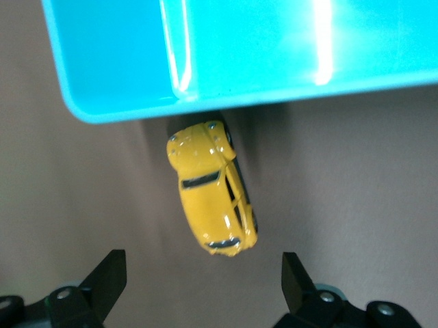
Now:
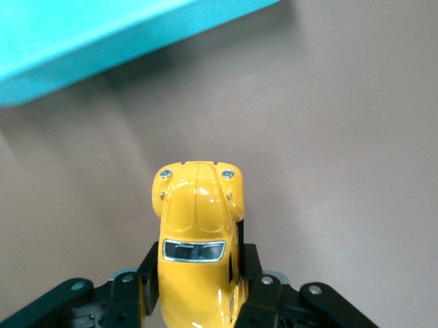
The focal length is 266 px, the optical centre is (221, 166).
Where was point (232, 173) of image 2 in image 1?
moved
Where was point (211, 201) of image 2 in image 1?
moved
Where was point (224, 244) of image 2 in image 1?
moved
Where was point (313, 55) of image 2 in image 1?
out of view
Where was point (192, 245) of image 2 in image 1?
moved
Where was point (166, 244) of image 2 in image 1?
moved
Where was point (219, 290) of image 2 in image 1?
moved
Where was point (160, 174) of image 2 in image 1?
moved
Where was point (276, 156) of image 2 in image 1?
out of view
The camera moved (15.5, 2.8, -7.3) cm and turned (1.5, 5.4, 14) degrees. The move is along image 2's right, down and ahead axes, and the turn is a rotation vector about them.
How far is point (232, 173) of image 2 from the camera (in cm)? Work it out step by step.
Match in image 1: it moved, so can't triangulate
Depth by eye ≈ 13.9 cm
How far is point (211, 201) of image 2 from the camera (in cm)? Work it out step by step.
Match in image 1: it moved, so can't triangulate
Depth by eye ≈ 12.5 cm
